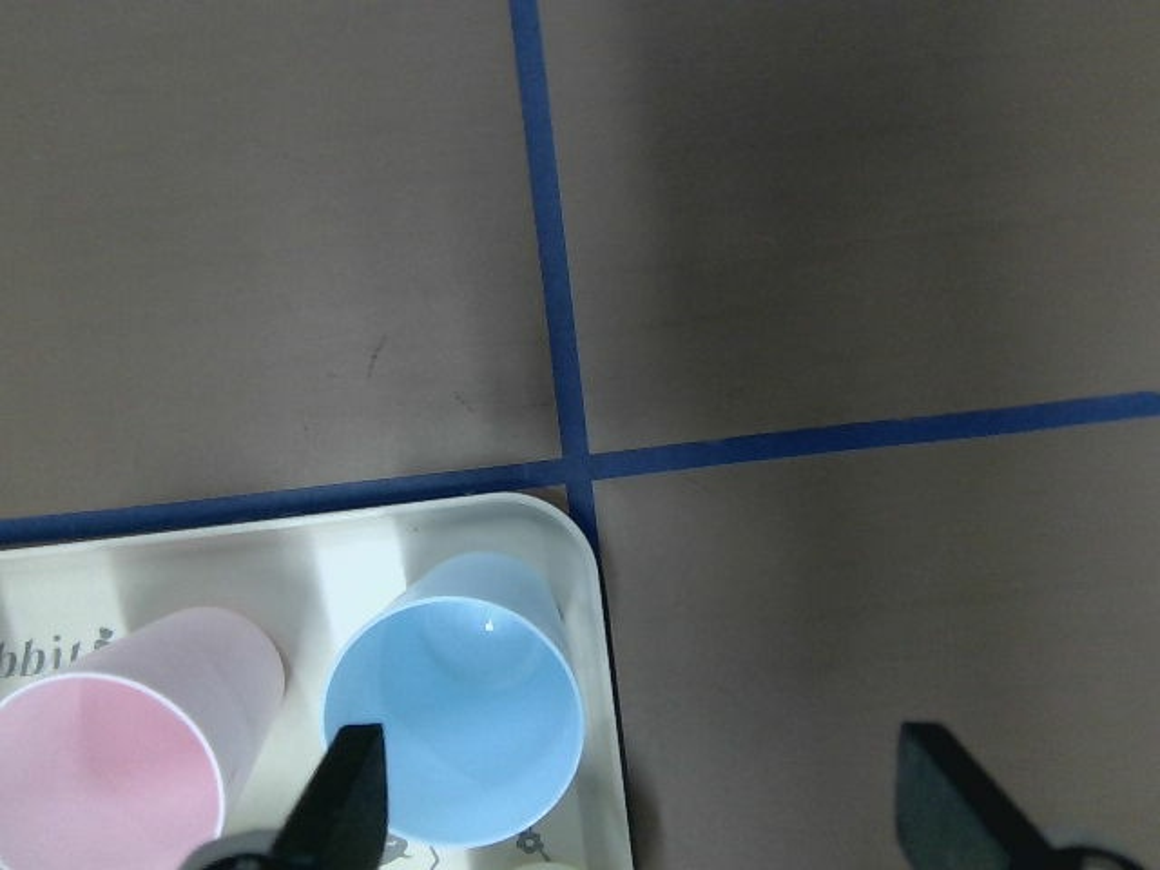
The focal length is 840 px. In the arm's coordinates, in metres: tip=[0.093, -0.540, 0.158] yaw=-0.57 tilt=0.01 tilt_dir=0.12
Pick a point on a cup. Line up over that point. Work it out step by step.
Cup: pixel (461, 671)
Going straight down, the gripper lands at: (616, 544)
Error right in the picture: about -0.060 m
Error up in the picture: about -0.047 m
Picture right, in the arm's axes = (cos(yaw), sin(yaw)) = (cos(-0.57), sin(-0.57)) = (0.842, -0.540)
Picture up, in the arm's axes = (-sin(yaw), cos(yaw)) = (0.540, 0.842)
Move = error right * picture right + error up * picture up = -0.060 * (0.842, -0.540) + (-0.047) * (0.540, 0.842) = (-0.076, -0.007) m
Goal = tip + move = (0.093, -0.540) + (-0.076, -0.007) = (0.017, -0.547) m
Length of the move = sqrt((-0.076)^2 + (-0.007)^2) = 0.076 m
Lined up already (within 0.02 m)? 0.076 >= 0.02, so no
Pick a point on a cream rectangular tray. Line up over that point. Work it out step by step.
Cream rectangular tray: pixel (312, 575)
Going straight down, the gripper lands at: (616, 544)
Error right in the picture: about -0.116 m
Error up in the picture: about -0.009 m
Picture right, in the arm's axes = (cos(yaw), sin(yaw)) = (cos(-0.57), sin(-0.57)) = (0.842, -0.540)
Picture up, in the arm's axes = (-sin(yaw), cos(yaw)) = (0.540, 0.842)
Move = error right * picture right + error up * picture up = -0.116 * (0.842, -0.540) + (-0.009) * (0.540, 0.842) = (-0.103, 0.055) m
Goal = tip + move = (0.093, -0.540) + (-0.103, 0.055) = (-0.010, -0.485) m
Length of the move = sqrt((-0.103)^2 + 0.055^2) = 0.117 m
Lined up already (within 0.02 m)? 0.117 >= 0.02, so no
